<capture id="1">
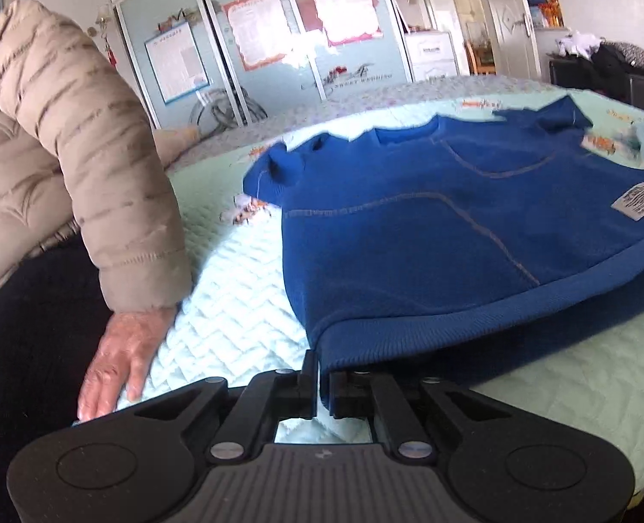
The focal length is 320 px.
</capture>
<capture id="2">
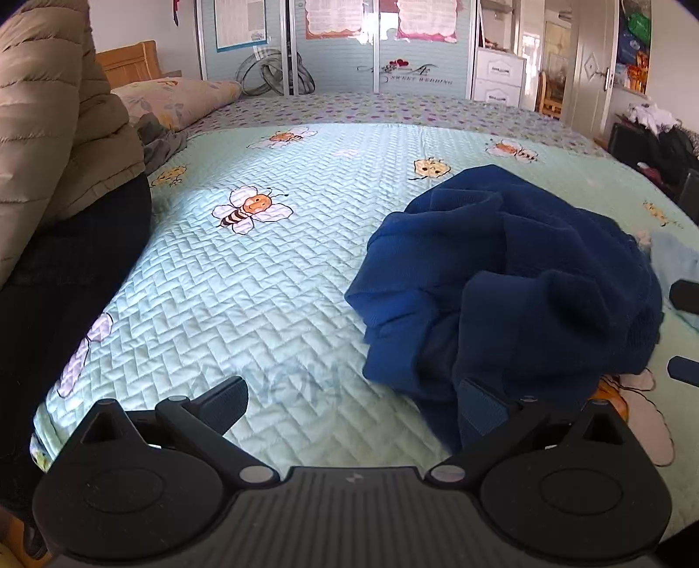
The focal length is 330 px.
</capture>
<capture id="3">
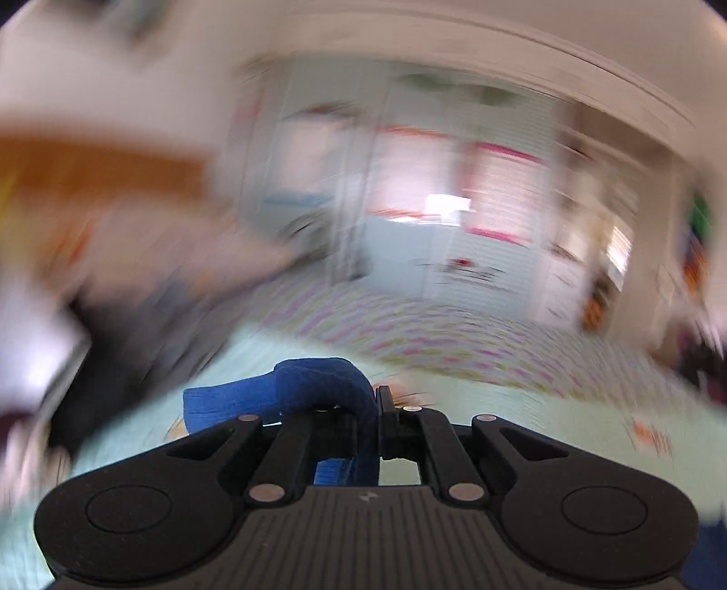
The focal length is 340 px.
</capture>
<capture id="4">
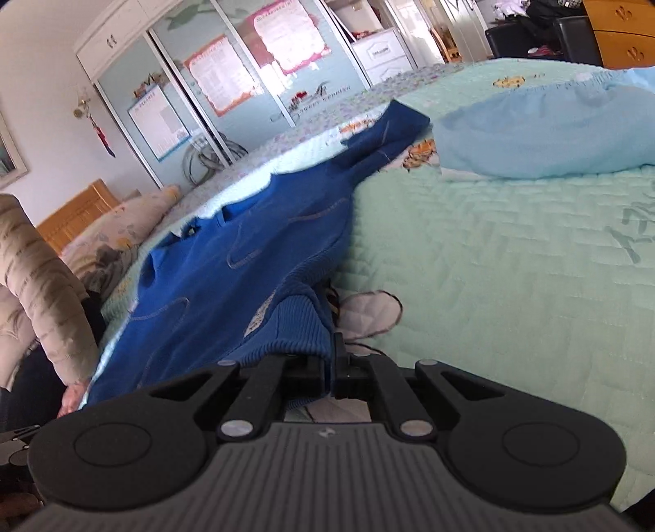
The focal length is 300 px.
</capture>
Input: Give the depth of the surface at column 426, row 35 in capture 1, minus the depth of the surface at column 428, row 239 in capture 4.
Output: 1.671 metres
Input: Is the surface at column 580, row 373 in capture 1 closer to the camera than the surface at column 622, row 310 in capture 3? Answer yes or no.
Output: yes
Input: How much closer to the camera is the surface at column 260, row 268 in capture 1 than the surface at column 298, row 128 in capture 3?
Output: 1.773 metres
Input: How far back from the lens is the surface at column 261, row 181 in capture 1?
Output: 0.451 metres
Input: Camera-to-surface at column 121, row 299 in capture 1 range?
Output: 0.270 metres
